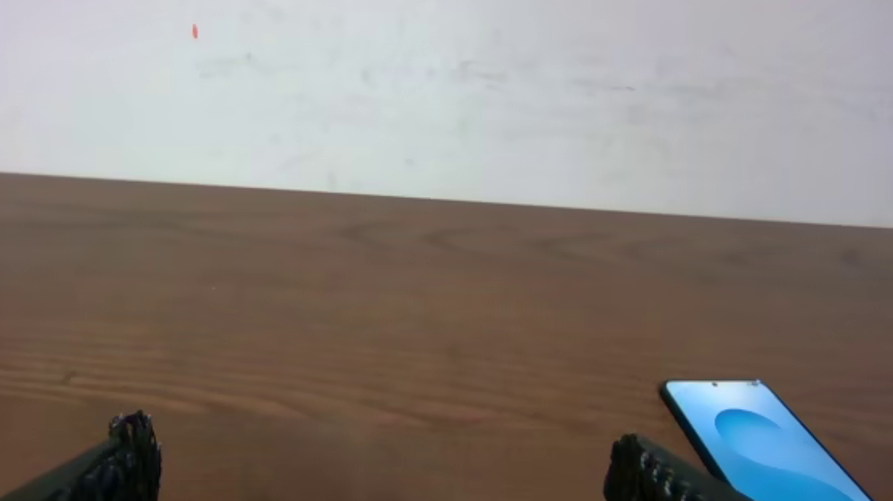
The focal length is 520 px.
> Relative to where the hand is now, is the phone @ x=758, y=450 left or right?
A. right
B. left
A
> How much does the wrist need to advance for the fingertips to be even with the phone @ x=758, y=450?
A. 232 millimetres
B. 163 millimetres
B
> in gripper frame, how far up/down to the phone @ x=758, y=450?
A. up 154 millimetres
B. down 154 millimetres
B
